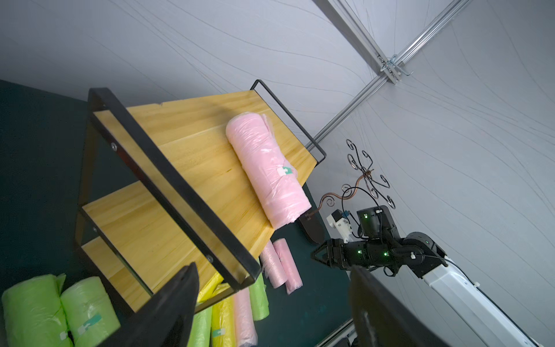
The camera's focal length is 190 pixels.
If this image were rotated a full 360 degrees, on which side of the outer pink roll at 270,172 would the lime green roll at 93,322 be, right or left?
Left

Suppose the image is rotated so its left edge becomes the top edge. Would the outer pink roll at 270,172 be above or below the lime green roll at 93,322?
Below

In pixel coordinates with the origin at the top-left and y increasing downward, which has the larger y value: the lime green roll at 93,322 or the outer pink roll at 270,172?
The lime green roll

